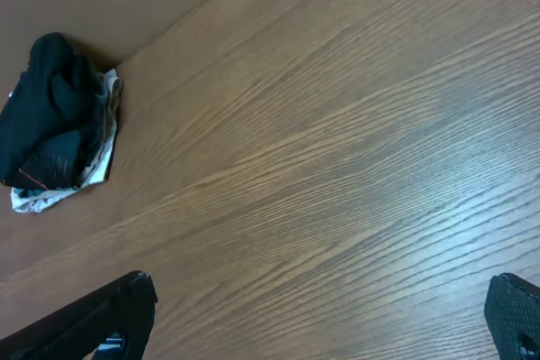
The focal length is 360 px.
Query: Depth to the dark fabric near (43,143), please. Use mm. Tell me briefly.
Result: The dark fabric near (43,143) sits about 634 millimetres away.
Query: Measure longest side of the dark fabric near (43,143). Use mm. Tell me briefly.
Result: Somewhere around 277 millimetres.
